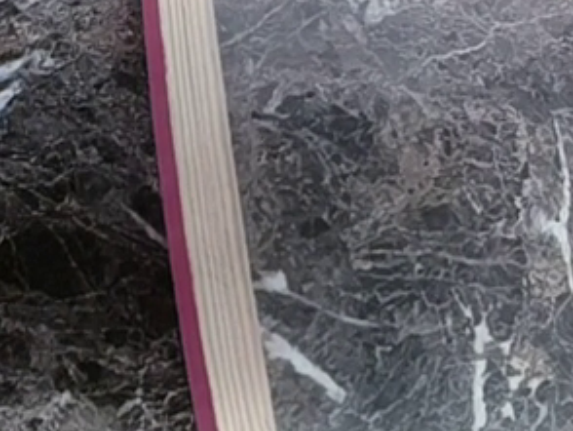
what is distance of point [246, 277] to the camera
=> 17.5 cm
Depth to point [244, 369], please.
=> 16.7 cm
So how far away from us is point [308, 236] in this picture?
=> 20.3 cm
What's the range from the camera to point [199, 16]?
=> 17.9 cm
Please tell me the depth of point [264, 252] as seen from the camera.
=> 19.6 cm
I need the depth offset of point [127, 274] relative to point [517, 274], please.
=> -5.4 cm
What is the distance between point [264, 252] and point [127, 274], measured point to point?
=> 4.1 cm
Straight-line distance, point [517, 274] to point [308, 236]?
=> 8.4 cm
